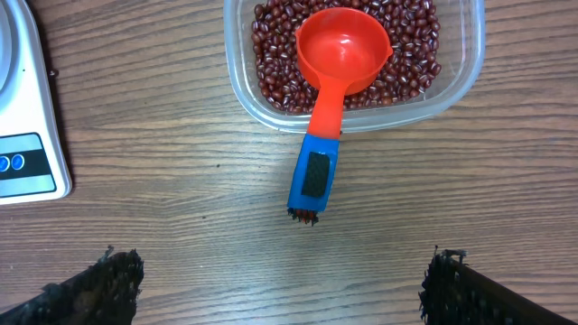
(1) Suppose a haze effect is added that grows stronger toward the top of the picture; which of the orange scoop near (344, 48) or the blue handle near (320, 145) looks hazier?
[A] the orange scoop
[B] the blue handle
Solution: [A] the orange scoop
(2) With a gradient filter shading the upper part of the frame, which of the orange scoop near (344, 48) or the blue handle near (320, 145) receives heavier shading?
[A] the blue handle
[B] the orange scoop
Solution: [B] the orange scoop
